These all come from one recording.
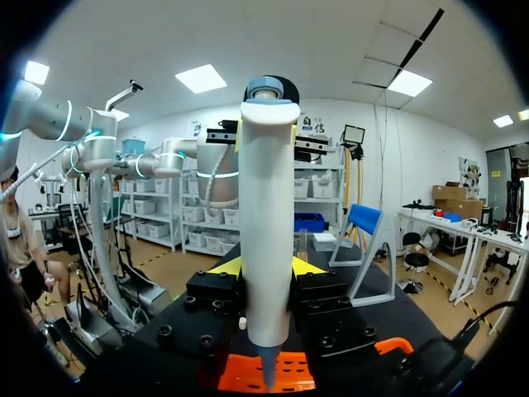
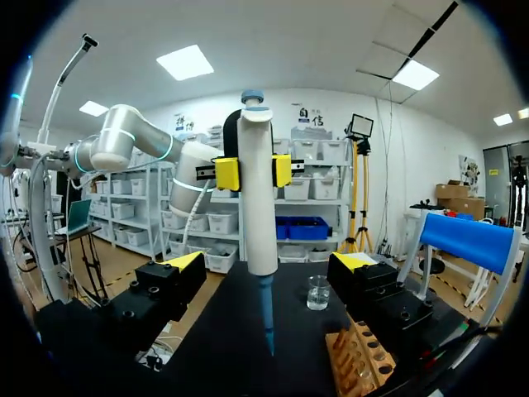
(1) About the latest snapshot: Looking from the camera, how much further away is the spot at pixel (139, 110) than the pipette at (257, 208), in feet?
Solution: 8
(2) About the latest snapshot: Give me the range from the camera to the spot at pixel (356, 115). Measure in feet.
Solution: 5
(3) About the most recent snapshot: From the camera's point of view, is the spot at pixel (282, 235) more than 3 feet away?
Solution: Yes.
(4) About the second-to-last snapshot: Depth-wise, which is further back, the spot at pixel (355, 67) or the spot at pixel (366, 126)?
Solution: spot at pixel (366, 126)
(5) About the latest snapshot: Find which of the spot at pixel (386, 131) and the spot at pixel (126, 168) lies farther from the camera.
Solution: spot at pixel (386, 131)
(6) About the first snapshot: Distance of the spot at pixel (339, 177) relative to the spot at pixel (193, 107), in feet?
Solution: 10
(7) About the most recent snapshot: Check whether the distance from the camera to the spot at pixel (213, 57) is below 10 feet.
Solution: Yes.
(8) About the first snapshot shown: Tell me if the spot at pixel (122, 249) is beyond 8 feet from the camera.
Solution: No.
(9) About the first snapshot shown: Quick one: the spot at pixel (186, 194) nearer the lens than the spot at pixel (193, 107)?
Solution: Yes.
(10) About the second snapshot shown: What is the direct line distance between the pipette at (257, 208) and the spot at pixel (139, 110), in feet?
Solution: 13
